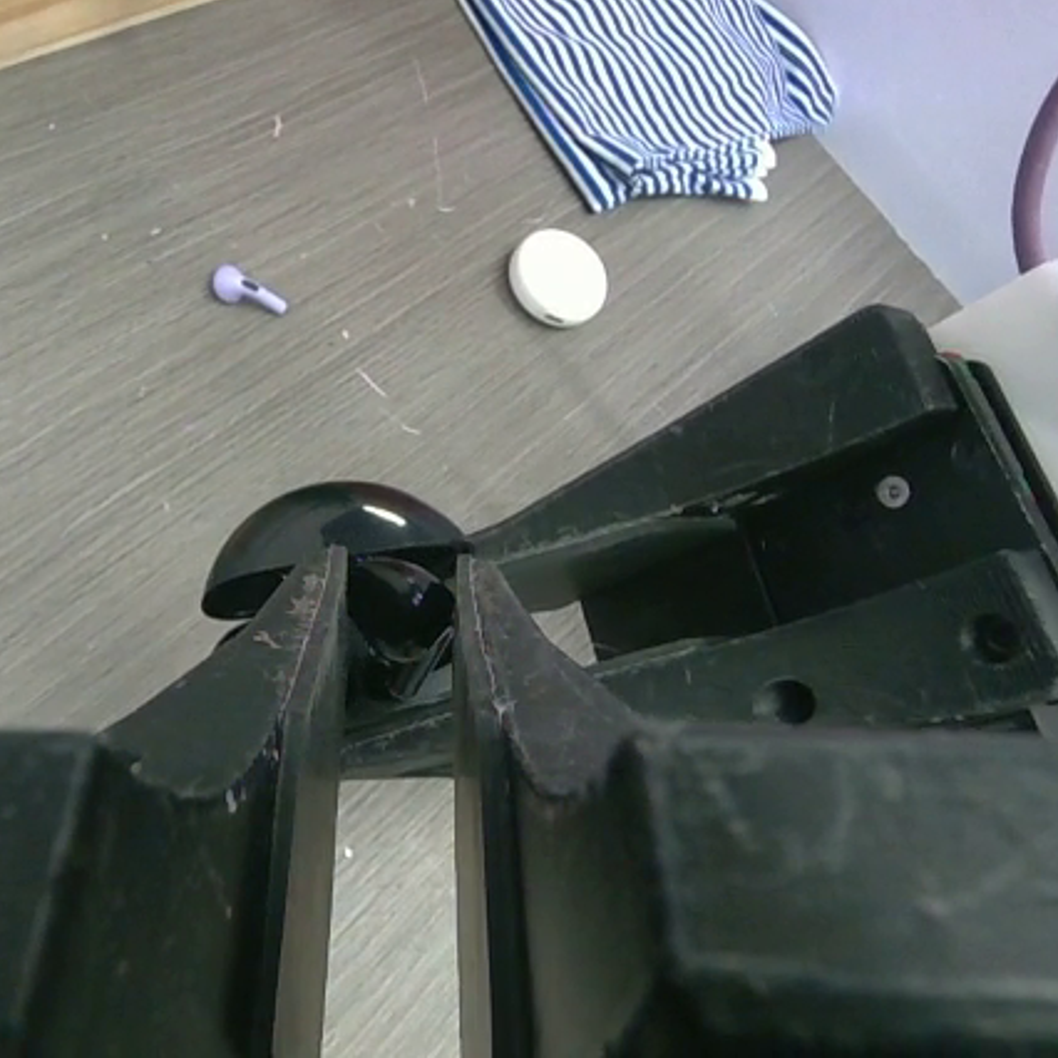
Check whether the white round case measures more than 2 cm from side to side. Yes
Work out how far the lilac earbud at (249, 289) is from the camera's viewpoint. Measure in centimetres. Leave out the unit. 40.4
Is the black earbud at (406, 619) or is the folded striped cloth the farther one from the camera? folded striped cloth
